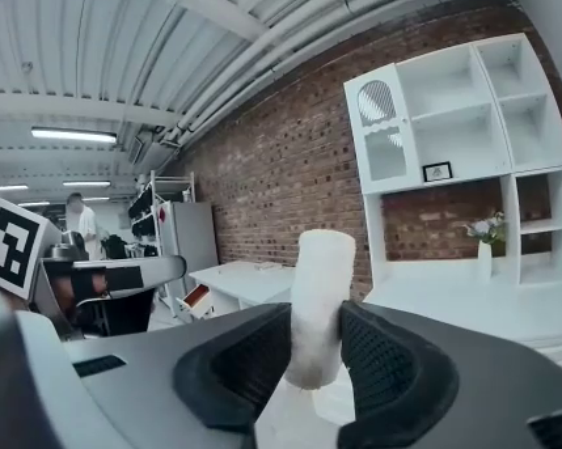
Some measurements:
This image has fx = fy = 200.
- Work out how far the small white cylinder at pixel (x=320, y=306) is from the camera's viewpoint.
[A] 100 millimeters [B] 57 millimeters
- A
- whats closer to the camera point (x=228, y=59) or point (x=360, y=47)
[A] point (x=360, y=47) [B] point (x=228, y=59)
- A
- Where along the depth axis is point (x=455, y=128), counting from the camera?
[A] 155 millimeters [B] 1519 millimeters [C] 331 millimeters [D] 710 millimeters
- D
- Point (x=193, y=130) or point (x=435, y=202), which one's closer?
[A] point (x=193, y=130) [B] point (x=435, y=202)
- B
- How much distance separates the camera from point (x=463, y=68)?
[A] 375 millimeters [B] 848 millimeters [C] 564 millimeters
- C
- what depth is point (x=334, y=110) at
[A] 2632 millimeters [B] 5441 millimeters [C] 1273 millimeters
- C
- How long would a straight line from the small white cylinder at pixel (x=320, y=306) to point (x=334, y=110) be?
[A] 1517 millimeters [B] 911 millimeters
- A
